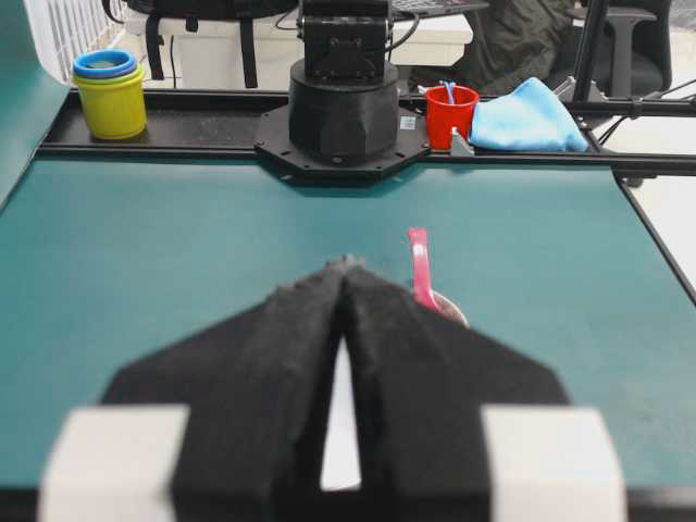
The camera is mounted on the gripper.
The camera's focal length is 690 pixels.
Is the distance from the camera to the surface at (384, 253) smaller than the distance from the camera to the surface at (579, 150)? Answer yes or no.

yes

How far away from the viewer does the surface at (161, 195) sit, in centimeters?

approx. 62.7 cm

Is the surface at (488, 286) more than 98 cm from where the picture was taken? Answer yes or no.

no

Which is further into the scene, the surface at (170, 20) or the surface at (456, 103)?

the surface at (170, 20)

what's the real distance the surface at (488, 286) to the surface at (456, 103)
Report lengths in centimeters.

approx. 27.2 cm

